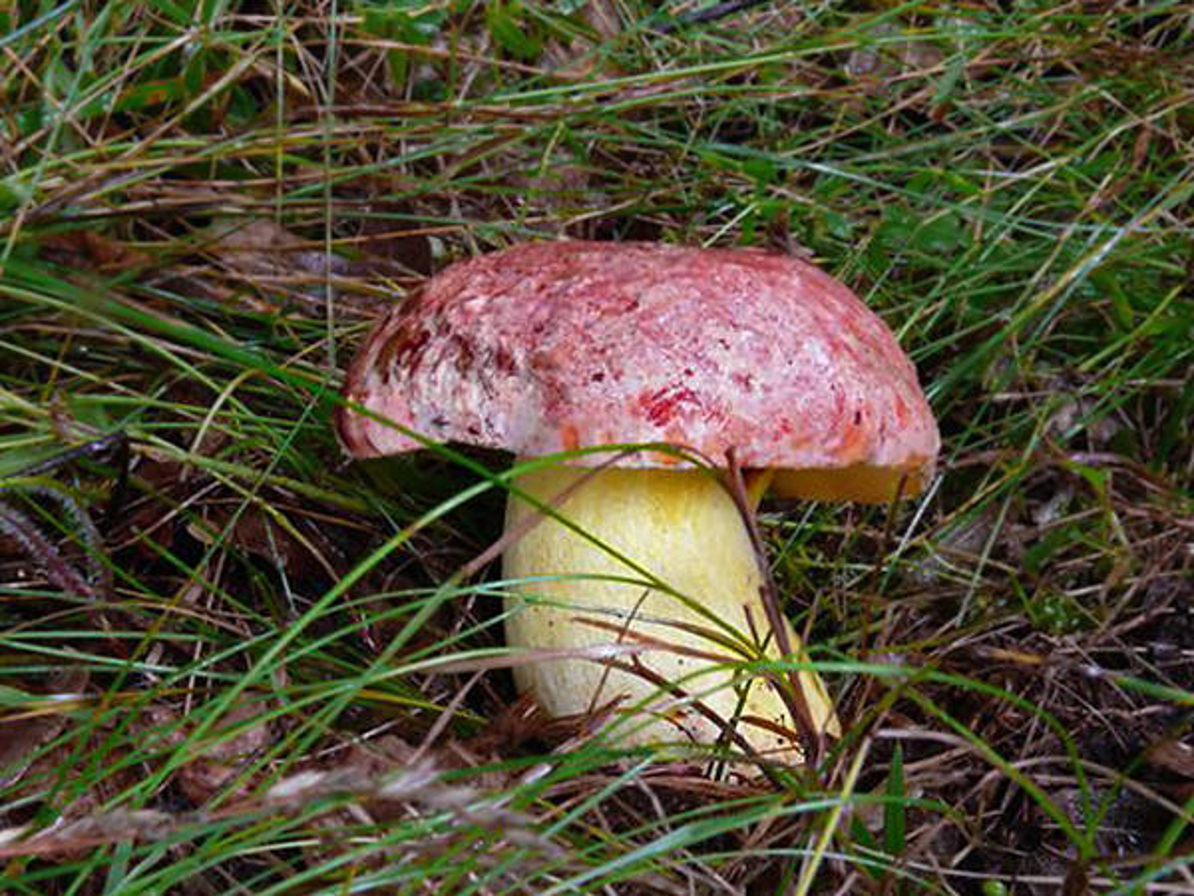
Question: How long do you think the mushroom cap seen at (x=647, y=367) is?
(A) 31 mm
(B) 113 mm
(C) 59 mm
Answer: B

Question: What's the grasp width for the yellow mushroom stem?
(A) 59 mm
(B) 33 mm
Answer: A

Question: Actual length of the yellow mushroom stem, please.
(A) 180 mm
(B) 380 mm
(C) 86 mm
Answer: C

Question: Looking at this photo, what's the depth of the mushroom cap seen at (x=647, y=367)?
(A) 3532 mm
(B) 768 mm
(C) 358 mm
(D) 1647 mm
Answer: C

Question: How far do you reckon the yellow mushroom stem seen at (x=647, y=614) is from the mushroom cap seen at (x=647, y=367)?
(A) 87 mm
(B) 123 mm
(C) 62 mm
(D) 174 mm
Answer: C

